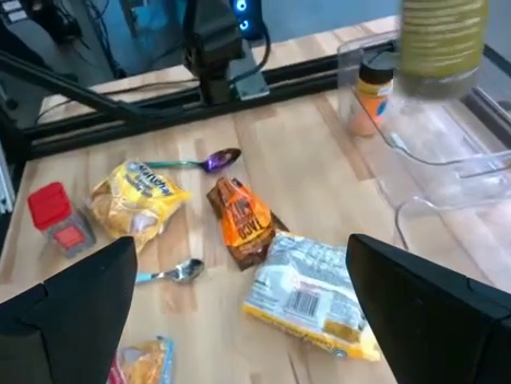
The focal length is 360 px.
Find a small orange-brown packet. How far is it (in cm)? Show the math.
Location: (251, 223)
Edge pixels: (223, 235), (262, 201)
Size in the image = √((262 − 223)² + (235 − 201)²) = 52 px
True size ≈ 6.7 cm
Depth = focal length × true size ÷ size in the image = 360 × 6.7 ÷ 52 = 46.4 cm
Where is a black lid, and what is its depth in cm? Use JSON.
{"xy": [377, 67], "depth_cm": 45.3}
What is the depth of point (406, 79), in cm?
21.6
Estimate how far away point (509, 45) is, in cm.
188.2
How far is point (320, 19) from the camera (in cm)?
239.9
